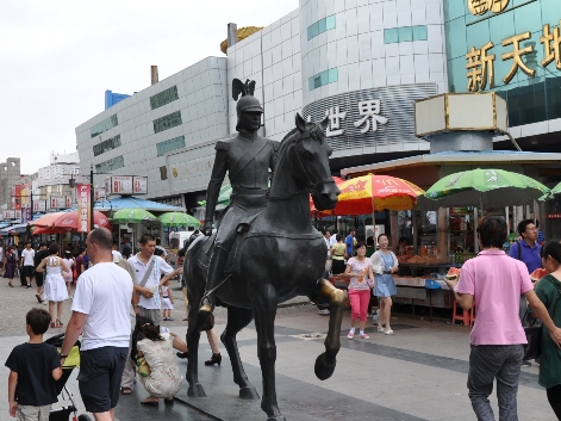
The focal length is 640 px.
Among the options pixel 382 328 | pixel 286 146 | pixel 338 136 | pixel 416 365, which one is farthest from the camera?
pixel 338 136

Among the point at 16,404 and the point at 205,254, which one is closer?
the point at 16,404

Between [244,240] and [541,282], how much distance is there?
103 inches

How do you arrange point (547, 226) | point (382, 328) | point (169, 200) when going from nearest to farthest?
point (382, 328) < point (547, 226) < point (169, 200)

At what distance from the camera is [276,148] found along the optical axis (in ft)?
22.8

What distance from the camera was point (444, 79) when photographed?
120 ft

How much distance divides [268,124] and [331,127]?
10.7 m

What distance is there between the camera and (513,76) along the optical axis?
1255 inches

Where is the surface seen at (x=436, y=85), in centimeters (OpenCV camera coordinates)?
(873, -701, 3634)

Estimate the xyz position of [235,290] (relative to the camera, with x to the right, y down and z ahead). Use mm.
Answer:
(-458, 805, 6452)

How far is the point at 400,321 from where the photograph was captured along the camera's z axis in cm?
1447

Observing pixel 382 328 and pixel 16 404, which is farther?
pixel 382 328

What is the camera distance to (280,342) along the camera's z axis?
11.4 meters

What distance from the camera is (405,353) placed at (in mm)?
10280

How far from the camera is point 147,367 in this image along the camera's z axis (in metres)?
6.81

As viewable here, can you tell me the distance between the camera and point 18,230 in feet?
134

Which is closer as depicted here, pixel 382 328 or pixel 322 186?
pixel 322 186

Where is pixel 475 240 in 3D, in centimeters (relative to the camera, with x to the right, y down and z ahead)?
(501, 76, 1671)

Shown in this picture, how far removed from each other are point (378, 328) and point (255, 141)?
7279mm

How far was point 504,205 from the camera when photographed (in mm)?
15682

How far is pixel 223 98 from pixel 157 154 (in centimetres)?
1155

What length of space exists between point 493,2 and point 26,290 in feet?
86.8

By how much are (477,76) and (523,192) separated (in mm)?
21257
